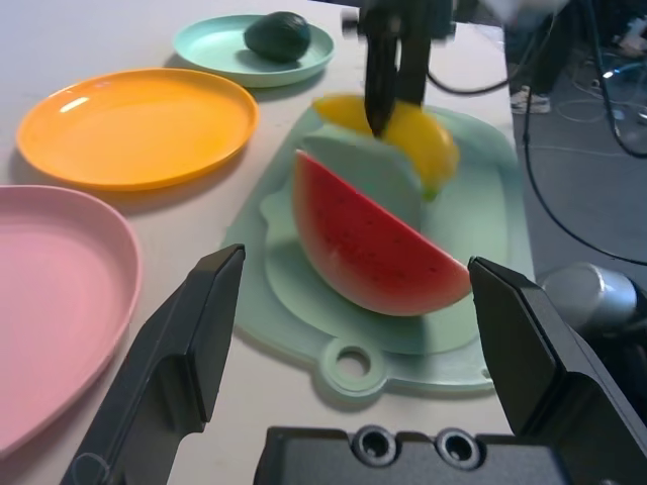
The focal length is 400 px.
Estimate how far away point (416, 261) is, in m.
0.214
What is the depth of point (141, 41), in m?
0.515
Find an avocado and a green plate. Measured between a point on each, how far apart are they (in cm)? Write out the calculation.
Avocado: pixel (278, 34), depth ~ 47.7 cm
Green plate: pixel (206, 42), depth ~ 52.3 cm
Difference in the image plane ~ 10.1 cm
Depth difference = 52.3 - 47.7 = 4.6 cm
Distance = sqrt(difference in the image plane**2 + depth difference**2) = sqrt(10.1**2 + 4.6**2) = 11.1 cm
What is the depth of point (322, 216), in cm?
24.8
